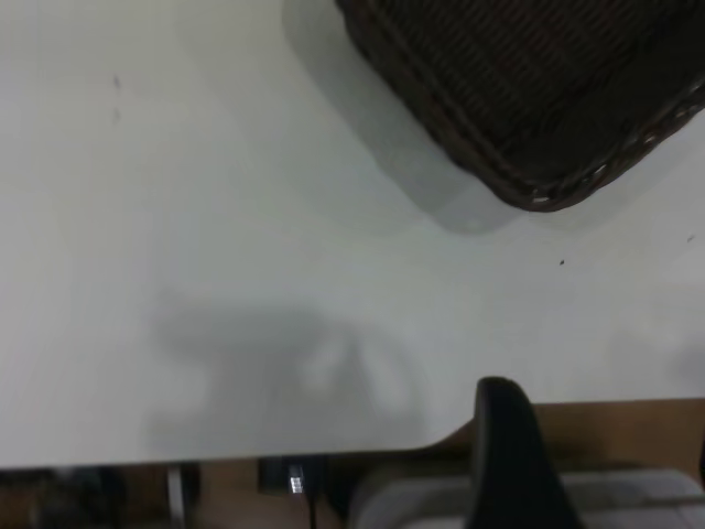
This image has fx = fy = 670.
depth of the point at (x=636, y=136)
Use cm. 33.3
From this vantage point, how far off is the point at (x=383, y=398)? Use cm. 40.6
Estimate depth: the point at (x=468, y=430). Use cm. 41.1
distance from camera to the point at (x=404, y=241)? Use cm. 41.6
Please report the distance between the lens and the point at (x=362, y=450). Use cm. 40.2
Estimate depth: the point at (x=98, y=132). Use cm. 40.0
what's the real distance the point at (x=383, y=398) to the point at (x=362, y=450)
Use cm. 3.3
